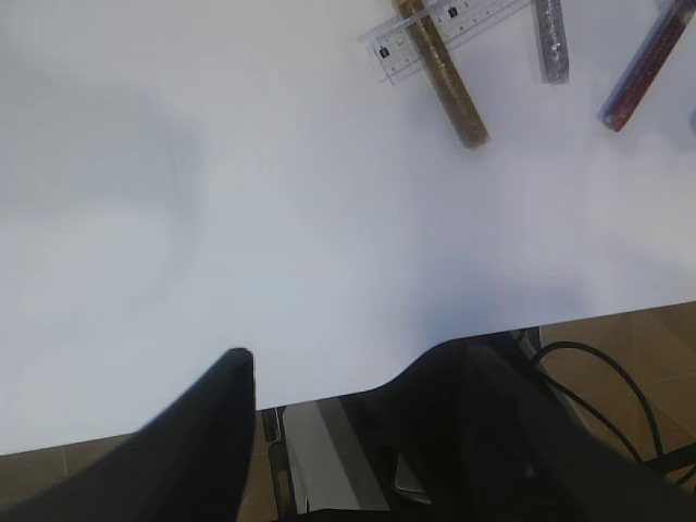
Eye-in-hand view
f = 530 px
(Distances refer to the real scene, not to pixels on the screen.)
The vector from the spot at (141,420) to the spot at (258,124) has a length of 0.190 m.
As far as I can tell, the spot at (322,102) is 0.328 m from the camera.
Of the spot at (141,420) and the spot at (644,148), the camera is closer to the spot at (141,420).
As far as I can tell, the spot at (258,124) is 0.322 m from the camera.
